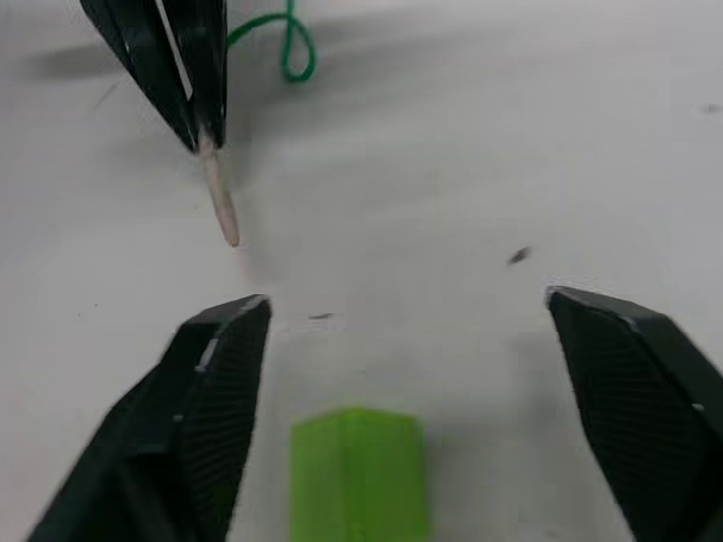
* **lens-to-spot at pixel column 205, row 100 distance (cm):** 13
* **nearer of the spot at pixel column 440, row 540 and the spot at pixel column 391, row 331:** spot at pixel column 440, row 540
* **camera-to-spot at pixel column 413, row 391 distance (cm):** 12
* **the spot at pixel column 437, row 388 z distance from camera (cm):** 12
